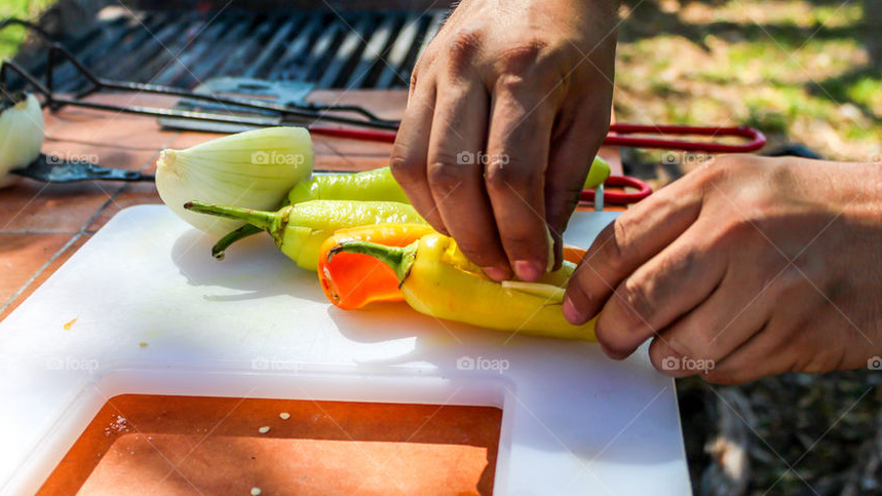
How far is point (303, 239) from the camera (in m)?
0.55
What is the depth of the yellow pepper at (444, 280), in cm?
50.8
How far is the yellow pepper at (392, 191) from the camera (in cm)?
59.3
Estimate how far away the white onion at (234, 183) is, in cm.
58.3
